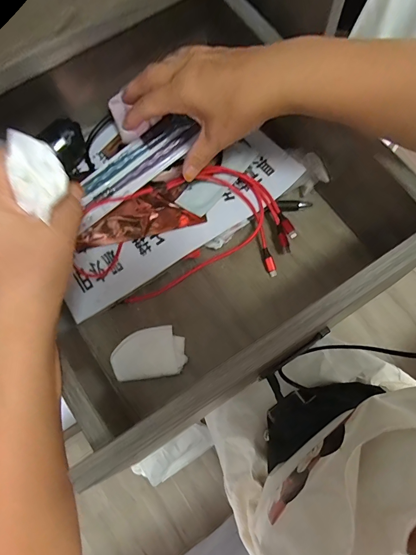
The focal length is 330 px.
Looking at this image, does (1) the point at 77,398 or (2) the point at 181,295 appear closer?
(1) the point at 77,398

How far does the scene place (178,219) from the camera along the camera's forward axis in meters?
0.39

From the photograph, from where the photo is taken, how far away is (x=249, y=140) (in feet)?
1.41

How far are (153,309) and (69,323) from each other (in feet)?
0.28

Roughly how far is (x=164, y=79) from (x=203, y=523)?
104.3cm

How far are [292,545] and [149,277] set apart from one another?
0.923 ft

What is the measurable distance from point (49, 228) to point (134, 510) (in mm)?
981

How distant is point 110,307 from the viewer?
1.170 feet

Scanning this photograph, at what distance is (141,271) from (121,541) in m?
0.93

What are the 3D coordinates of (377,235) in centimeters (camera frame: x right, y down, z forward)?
(18.0, -3.9, 36.1)

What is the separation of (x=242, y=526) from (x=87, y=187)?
0.51m

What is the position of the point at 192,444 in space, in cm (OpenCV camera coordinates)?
(-4.8, 51.1, 92.9)

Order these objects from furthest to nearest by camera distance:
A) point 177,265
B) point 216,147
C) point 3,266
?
point 177,265 → point 216,147 → point 3,266

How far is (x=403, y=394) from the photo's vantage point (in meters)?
0.28

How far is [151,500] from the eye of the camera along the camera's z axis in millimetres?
893

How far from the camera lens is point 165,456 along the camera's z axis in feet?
2.95

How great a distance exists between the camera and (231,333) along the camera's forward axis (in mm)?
343

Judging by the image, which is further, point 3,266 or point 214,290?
point 214,290

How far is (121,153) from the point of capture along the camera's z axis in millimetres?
398

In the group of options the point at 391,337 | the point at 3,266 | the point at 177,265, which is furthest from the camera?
the point at 391,337

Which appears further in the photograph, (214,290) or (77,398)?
(214,290)

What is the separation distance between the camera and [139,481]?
0.91m

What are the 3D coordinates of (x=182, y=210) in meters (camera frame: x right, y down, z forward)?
(-0.028, -0.068, 0.390)
